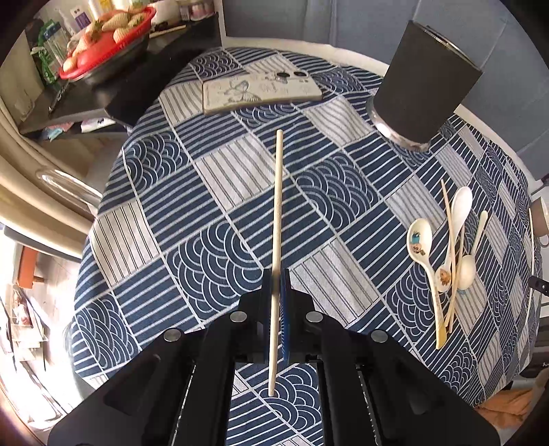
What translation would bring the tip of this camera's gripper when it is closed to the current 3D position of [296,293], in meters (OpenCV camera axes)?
(0.011, -0.002, -0.037)

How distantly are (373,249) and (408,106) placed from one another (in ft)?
0.602

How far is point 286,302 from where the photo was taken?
8.7cm

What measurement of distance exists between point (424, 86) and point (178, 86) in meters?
0.334

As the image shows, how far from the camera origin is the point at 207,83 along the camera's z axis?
25.6 centimetres

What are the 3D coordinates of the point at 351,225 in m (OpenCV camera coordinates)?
(0.080, 0.002, 0.207)

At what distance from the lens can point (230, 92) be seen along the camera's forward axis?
0.249 meters

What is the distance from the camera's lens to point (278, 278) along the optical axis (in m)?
0.119

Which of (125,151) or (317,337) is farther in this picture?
(125,151)

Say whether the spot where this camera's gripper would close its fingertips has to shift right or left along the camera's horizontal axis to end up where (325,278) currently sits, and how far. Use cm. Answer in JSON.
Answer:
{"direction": "right", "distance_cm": 4.9}

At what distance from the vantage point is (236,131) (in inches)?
9.28

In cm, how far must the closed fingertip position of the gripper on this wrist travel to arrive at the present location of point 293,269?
6.3

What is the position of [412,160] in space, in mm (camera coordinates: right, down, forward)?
(197, -89, 243)

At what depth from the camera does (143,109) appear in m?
0.229

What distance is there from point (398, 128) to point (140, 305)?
37.4 centimetres

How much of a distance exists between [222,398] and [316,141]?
25.2cm

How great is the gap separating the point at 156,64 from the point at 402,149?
38.4 cm

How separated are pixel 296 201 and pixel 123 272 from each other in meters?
0.199

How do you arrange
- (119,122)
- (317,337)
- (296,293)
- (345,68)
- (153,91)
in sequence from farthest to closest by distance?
(345,68) > (153,91) > (119,122) > (296,293) > (317,337)

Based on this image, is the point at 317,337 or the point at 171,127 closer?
the point at 317,337

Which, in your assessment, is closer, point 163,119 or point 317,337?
point 317,337

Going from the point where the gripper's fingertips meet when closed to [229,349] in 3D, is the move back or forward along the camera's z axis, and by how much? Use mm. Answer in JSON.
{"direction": "back", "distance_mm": 71}

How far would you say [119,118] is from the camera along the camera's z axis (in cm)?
19.5

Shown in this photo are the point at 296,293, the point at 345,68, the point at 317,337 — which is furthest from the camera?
the point at 345,68

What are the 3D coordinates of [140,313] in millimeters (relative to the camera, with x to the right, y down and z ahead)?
(-134, 91, 166)

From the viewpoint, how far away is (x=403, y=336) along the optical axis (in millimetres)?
172

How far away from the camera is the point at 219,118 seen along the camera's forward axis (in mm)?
241
